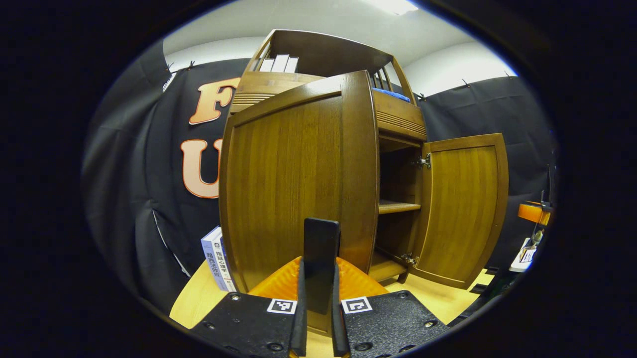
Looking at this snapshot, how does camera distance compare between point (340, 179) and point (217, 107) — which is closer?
point (340, 179)

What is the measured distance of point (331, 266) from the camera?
109 mm

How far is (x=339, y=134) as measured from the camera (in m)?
0.151

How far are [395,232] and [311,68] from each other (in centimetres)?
97.9

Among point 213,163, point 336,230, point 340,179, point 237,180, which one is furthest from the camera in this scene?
point 213,163

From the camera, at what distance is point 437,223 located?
14.55 inches

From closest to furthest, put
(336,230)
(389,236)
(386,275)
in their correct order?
(336,230) → (386,275) → (389,236)

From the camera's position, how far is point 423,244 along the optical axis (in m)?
0.398

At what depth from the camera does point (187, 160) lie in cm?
59.8

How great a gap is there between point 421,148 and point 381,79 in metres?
0.476

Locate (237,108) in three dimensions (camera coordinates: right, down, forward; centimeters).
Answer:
(-16.5, -17.6, 27.1)

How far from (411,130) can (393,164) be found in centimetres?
19.7

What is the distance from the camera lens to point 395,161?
1.793ft

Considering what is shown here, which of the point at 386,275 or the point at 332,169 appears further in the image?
the point at 386,275

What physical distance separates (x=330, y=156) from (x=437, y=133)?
3.534ft

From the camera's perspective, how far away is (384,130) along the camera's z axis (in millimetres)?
365

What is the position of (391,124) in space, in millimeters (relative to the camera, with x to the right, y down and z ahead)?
(204, -178, 370)

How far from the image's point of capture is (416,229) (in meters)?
0.437

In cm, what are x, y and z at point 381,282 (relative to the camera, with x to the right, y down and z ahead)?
(27.2, 47.2, 49.6)

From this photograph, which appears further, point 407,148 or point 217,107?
point 217,107

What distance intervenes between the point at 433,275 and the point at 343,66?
3.623 ft

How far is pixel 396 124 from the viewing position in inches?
14.74

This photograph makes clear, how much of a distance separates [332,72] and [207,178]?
2.971ft
